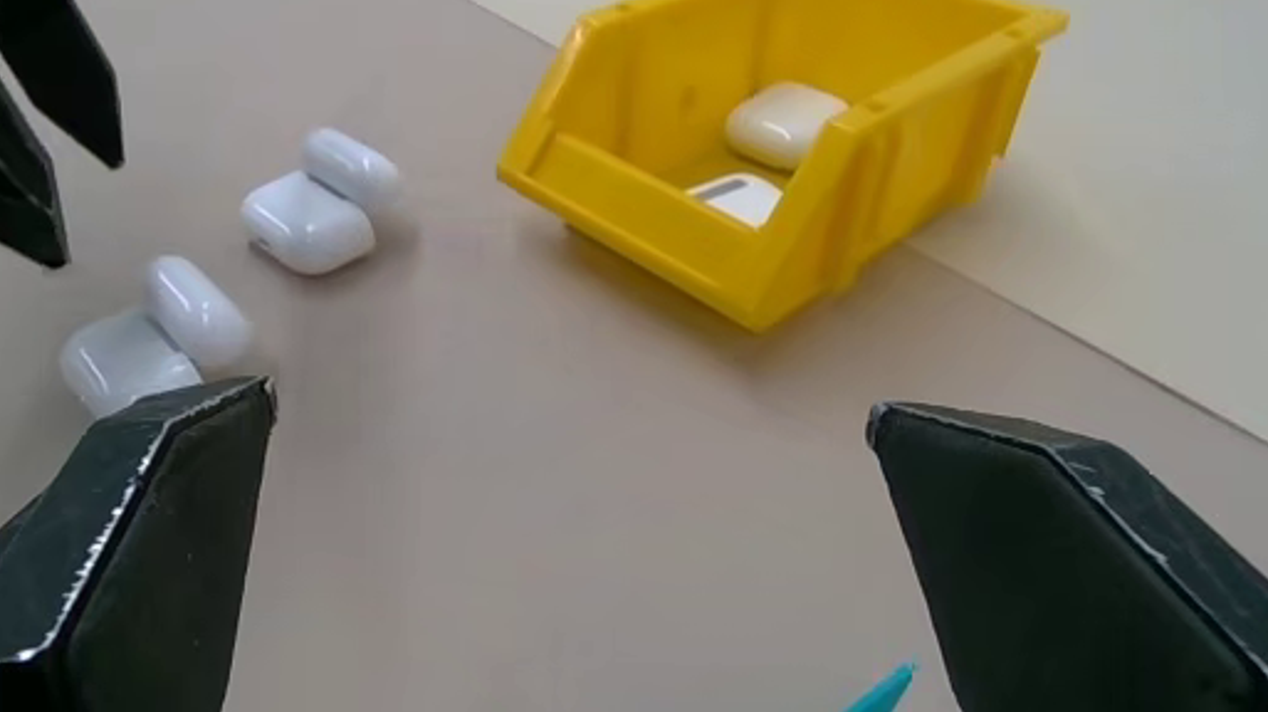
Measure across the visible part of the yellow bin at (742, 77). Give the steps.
Real span ≈ 14.9 cm
Endpoints: (616, 5), (959, 201)
Span in pixels = √((959 - 616)² + (201 - 5)²) = 395 px
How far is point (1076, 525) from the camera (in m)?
0.070
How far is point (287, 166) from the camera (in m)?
0.399
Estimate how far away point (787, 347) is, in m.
0.312
